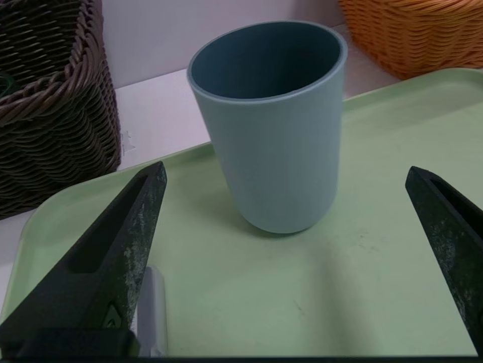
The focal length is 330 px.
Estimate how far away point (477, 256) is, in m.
0.082
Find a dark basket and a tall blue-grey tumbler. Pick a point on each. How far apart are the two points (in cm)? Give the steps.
Dark basket: at (27, 145), depth ≈ 19.5 cm
Tall blue-grey tumbler: at (266, 71), depth ≈ 18.2 cm
Offset across the image ≈ 15.0 cm
Depth offset = 19.5 - 18.2 = 1.3 cm
Total distance = sqrt(offset across the image^2 + depth offset^2) = sqrt(15.0^2 + 1.3^2) = 15.1 cm
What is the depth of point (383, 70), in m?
0.320
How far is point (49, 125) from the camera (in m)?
0.189
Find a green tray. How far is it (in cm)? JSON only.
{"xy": [333, 290], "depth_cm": 17.6}
